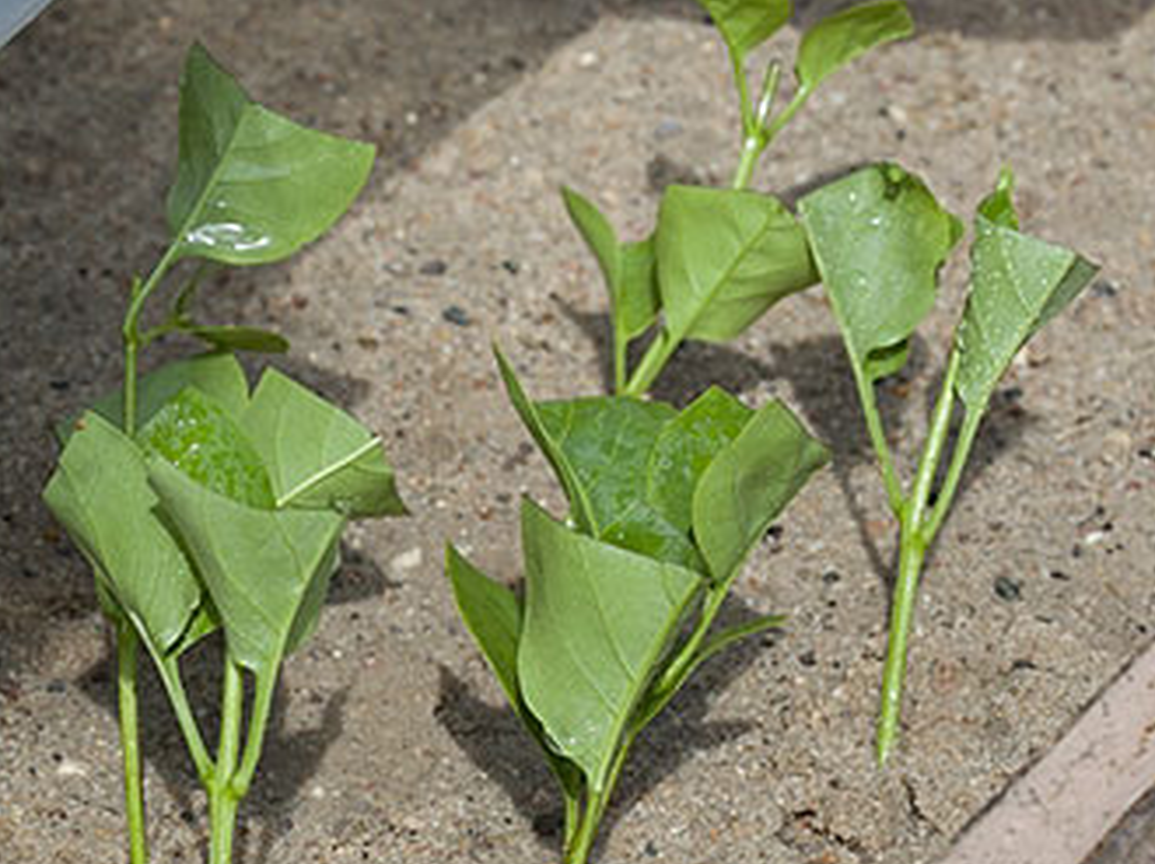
The distance between the lens and the green leaf located at <593, 634> is 28.3 inches.
From the viewpoint of this photo, the small plant sprout located at <876, 341> is 32.3 inches away.
Seen from the camera, the spot at <985, 704> lies at a depth of 32.4 inches.
The range from the camera to the spot at <505, 341> is 37.5 inches.
Measured from the camera, the spot at <589, 152> is 40.2 inches away.
The plant stem located at <911, 564> appears at a camera distance of 32.0 inches.
The depth at the spot at <1044, 362> is 36.9 inches.
